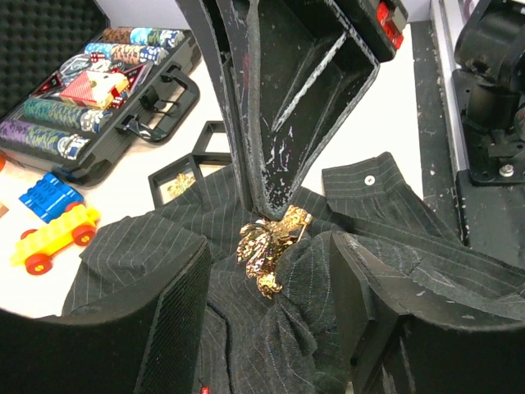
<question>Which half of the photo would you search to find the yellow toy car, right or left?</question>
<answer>left</answer>
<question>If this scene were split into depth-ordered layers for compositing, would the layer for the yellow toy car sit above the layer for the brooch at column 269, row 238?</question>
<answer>no</answer>
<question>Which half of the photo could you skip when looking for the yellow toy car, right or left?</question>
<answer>right</answer>
